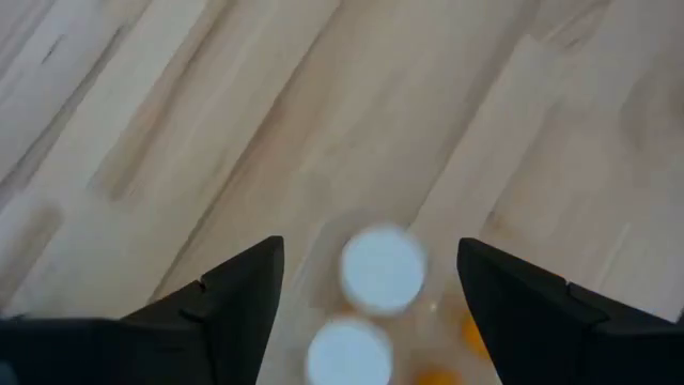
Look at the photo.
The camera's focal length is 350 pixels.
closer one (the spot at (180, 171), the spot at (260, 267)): the spot at (260, 267)
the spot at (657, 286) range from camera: 250 mm
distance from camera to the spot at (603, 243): 253 mm
